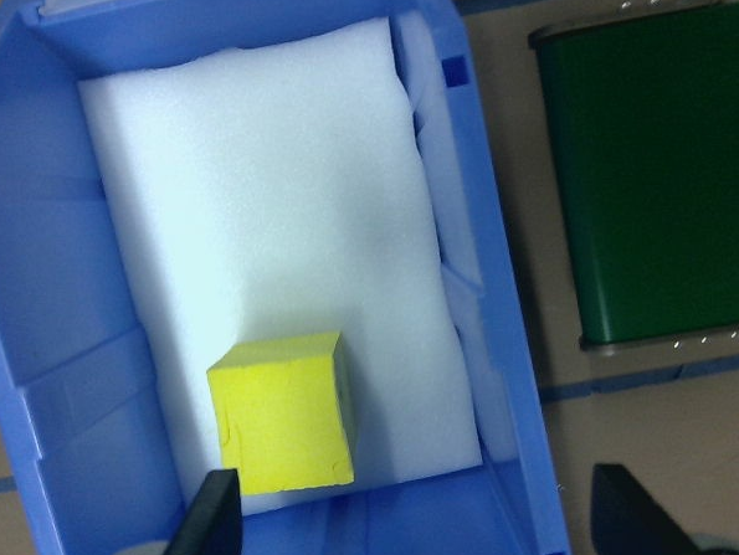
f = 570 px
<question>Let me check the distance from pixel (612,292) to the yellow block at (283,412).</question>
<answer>16.5 centimeters</answer>
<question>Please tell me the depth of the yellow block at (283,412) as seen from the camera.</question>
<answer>26.2 centimeters</answer>
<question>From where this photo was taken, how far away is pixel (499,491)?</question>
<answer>29.2 centimeters</answer>
